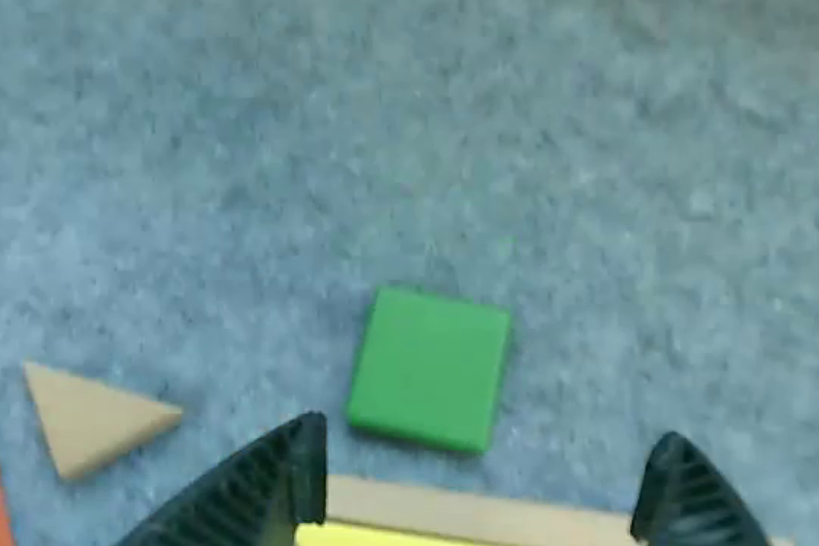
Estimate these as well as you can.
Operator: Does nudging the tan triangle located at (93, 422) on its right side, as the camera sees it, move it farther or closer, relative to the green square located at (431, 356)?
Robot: farther
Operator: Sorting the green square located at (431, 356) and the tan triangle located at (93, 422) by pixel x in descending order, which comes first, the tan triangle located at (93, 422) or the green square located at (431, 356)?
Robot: the green square
